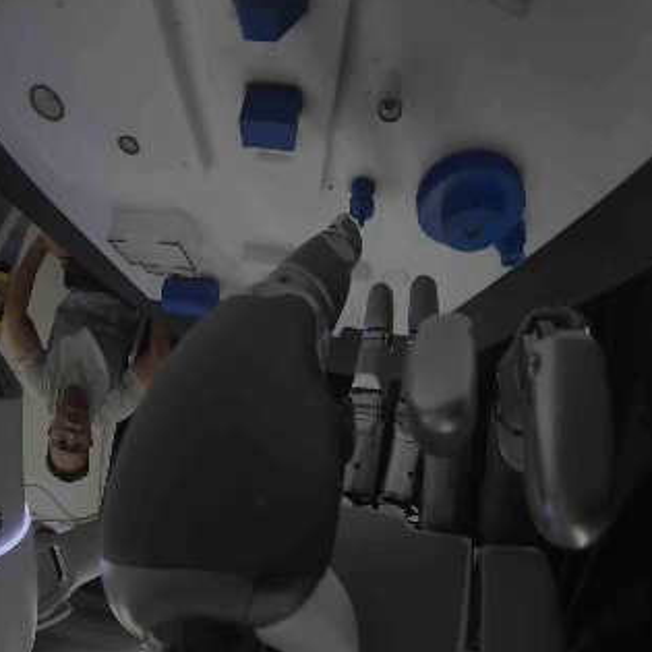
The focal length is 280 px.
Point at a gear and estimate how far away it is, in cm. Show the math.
Position in the image: (468, 201)
Opposite edges: (470, 150), (470, 251)
Size in pixels = 251 - 150 = 101 px
Real size ≈ 4.6 cm
Distance = focal length · real size / size in pixels = 280 · 4.6 / 101 = 12.8 cm
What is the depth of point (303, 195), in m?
0.150
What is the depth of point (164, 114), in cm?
10.0
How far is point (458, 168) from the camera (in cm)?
11.3
